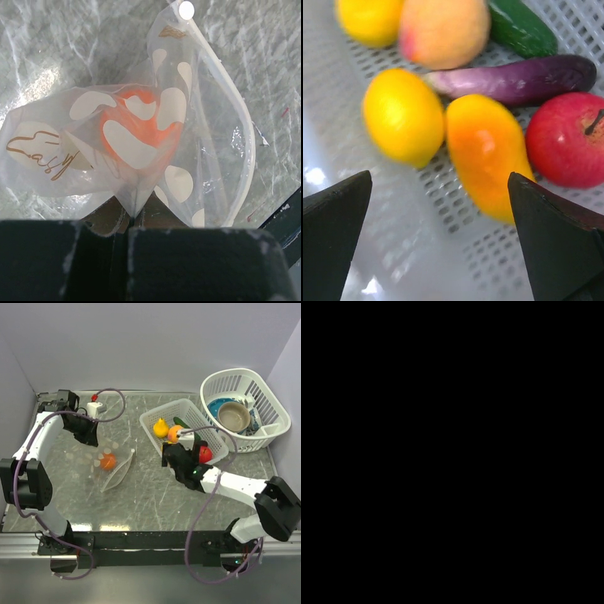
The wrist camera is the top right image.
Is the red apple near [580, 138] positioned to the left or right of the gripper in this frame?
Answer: Pretty sure it's right.
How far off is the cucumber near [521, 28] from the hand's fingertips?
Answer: The cucumber near [521, 28] is 0.166 metres away.
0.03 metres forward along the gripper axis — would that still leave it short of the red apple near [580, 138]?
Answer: yes
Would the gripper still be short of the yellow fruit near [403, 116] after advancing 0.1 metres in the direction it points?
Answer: no
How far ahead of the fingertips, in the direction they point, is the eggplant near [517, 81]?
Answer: Approximately 0.099 metres.
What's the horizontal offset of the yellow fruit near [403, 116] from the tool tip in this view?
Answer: Close to 0.028 metres left.
